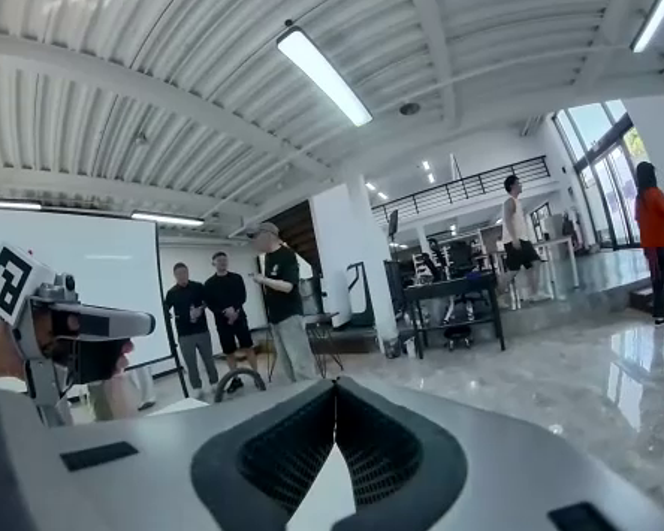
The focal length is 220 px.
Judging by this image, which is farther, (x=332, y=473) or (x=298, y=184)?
(x=298, y=184)

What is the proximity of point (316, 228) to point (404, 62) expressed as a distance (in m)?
2.717

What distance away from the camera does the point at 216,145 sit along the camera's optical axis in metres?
2.326

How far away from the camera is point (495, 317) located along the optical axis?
2.072 metres

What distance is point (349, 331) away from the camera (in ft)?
11.700

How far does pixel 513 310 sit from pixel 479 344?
2.146 ft

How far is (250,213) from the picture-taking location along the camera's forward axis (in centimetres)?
425.0

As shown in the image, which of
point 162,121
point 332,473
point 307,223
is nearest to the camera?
point 332,473

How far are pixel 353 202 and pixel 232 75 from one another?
2.270 meters

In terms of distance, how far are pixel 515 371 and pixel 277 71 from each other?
3359 millimetres

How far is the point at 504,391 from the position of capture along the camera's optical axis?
137.3 cm

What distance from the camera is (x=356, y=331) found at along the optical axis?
136.66 inches

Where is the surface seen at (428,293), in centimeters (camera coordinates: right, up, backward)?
(110.7, -32.8, -245.9)

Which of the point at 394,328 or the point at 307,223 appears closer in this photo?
the point at 394,328

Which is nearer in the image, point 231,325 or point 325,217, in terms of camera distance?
point 231,325

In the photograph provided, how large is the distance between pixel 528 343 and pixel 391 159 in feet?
9.631

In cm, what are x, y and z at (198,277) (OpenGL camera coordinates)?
(-283.4, -25.5, -439.9)

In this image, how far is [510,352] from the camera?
76.27 inches

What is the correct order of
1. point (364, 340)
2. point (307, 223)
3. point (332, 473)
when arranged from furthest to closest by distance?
1. point (307, 223)
2. point (364, 340)
3. point (332, 473)

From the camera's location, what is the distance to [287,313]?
1.954 meters

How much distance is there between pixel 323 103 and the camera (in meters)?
2.072

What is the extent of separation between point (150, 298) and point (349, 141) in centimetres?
287.3

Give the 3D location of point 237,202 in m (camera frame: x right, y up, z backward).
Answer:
(-1.755, 1.157, -3.924)
